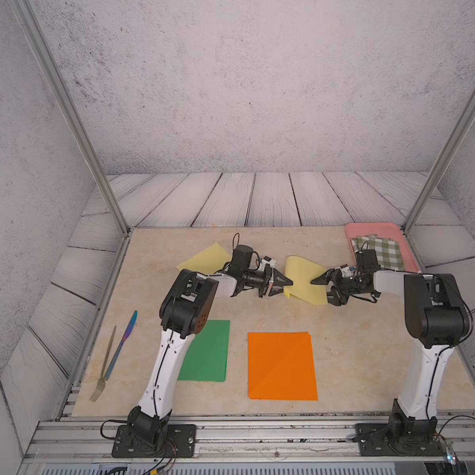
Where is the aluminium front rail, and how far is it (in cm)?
(229, 445), 74.1 cm
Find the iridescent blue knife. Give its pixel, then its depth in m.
(130, 328), 0.949 m
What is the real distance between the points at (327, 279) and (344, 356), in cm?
23.3
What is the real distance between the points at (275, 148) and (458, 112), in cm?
56.4
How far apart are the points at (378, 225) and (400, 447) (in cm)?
81.0
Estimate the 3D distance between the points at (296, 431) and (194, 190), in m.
0.850
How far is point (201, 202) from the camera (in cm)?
118.2
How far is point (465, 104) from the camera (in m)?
0.889
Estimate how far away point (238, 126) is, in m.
0.954
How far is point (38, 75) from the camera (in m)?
0.786
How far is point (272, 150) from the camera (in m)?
1.017
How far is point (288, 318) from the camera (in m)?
0.971
